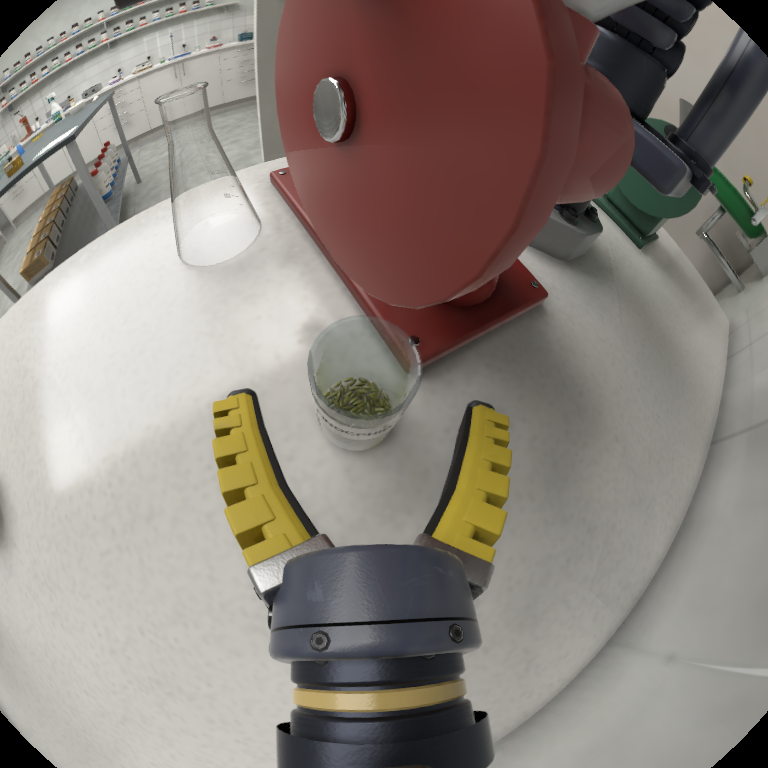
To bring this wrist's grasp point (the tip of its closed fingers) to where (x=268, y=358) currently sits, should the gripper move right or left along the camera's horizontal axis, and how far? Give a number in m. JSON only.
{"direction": "left", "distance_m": 0.069}

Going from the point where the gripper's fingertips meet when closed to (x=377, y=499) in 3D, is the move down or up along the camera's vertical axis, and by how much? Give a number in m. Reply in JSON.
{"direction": "down", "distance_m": 0.050}

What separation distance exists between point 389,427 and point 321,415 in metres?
0.032

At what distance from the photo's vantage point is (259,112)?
783 mm

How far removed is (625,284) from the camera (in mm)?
305

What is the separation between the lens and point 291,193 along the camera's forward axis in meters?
0.242

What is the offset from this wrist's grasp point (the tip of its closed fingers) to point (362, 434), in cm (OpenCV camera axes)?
(-0.2, 0.5, 1.5)

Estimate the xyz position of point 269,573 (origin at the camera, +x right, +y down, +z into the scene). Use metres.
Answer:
(-0.026, 0.042, 0.056)

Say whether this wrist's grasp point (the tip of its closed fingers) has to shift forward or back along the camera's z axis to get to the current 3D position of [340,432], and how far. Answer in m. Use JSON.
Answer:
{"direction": "forward", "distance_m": 0.020}

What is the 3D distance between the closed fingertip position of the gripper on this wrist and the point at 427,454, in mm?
77

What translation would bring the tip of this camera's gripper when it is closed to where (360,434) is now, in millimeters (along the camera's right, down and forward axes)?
(-2, 5, 15)

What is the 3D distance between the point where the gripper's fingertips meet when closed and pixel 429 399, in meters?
0.087

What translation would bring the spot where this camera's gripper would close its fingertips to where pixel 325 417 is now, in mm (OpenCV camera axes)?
(-18, -3, 11)

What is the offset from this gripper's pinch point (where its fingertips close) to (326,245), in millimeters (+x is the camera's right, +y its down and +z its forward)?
(-24, -95, 33)

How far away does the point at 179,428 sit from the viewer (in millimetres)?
166

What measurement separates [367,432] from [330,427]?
2.0 centimetres

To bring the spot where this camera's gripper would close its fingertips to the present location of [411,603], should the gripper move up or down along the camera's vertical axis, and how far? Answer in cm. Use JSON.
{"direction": "down", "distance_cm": 2.2}

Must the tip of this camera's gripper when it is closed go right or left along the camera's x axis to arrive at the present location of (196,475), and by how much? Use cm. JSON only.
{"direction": "left", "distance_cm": 10.7}

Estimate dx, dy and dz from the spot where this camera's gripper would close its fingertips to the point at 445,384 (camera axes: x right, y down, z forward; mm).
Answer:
(50, -18, 84)
